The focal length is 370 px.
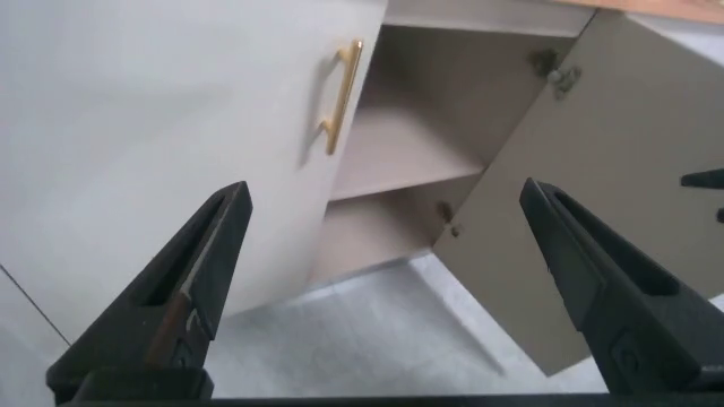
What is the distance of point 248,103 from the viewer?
0.36 m

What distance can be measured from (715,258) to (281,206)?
1.957 feet

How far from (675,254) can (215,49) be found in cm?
64.7

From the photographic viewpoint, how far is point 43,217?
1.120 ft

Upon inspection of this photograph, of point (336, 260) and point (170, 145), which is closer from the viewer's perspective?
point (170, 145)

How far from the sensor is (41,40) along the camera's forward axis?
0.24m

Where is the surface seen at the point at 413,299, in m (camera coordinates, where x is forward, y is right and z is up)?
(0.956, 0.138, -0.238)

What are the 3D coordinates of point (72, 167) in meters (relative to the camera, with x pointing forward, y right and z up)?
(0.318, -0.250, 0.034)

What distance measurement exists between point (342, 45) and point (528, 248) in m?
0.54

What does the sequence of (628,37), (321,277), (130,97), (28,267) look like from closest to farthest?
(130,97) → (28,267) → (628,37) → (321,277)

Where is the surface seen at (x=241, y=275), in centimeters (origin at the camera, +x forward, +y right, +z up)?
(60.1, -19.3, -11.1)

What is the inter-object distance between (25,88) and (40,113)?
0.02 metres

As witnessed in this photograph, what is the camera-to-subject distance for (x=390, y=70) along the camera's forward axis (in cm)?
81.9

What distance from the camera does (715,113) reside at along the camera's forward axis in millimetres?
454

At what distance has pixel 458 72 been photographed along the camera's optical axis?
28.41 inches

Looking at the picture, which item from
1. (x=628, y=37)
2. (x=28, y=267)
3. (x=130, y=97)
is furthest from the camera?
(x=628, y=37)

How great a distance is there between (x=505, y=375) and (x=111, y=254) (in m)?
0.91

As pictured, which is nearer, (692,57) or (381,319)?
(692,57)

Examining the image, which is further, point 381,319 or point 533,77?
point 381,319

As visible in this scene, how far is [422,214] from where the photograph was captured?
91.1 cm

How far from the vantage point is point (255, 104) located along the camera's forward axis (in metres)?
0.36

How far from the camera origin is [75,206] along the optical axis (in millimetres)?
350

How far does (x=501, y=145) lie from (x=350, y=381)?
58.2cm
